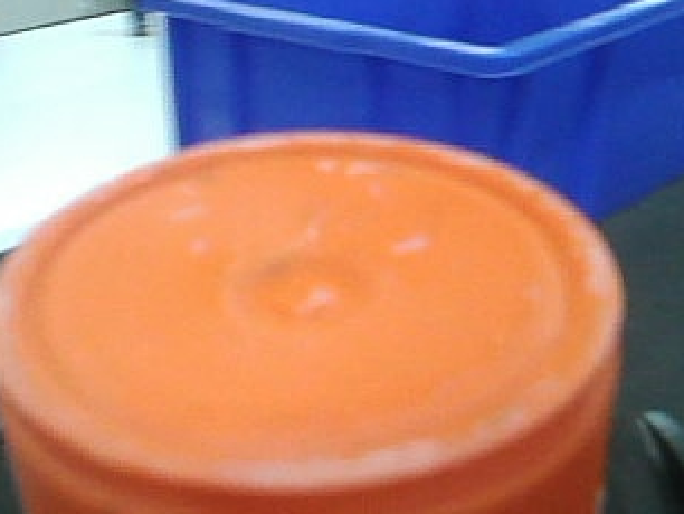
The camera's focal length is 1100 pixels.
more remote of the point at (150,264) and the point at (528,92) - the point at (528,92)
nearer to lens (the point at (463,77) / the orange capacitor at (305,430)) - the orange capacitor at (305,430)
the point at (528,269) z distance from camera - 8.5 centimeters
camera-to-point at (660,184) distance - 94.3 centimeters
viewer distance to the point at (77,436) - 7.1 centimeters
